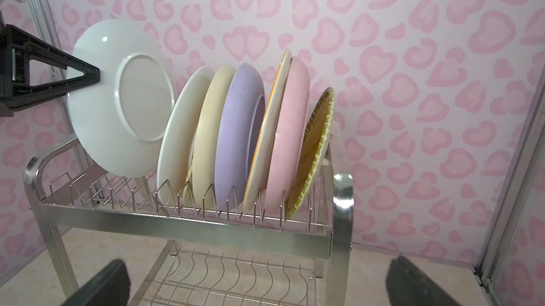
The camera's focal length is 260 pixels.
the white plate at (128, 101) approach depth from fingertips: 0.235 m
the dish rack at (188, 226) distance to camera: 0.288 m
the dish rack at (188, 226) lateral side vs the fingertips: left
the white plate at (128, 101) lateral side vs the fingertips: left
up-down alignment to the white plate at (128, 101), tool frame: down 0.031 m
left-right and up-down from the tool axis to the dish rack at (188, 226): left 0.073 m, down 0.135 m
